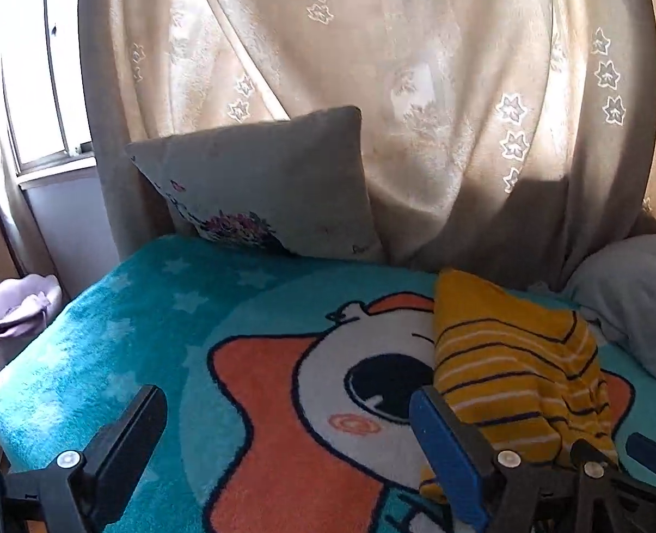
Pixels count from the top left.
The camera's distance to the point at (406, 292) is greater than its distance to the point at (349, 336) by 7 cm.
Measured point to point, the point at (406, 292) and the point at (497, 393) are 23 cm apart.
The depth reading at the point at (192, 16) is 42 cm.
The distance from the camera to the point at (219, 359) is 35 cm.
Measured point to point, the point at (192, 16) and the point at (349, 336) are 56 cm apart.
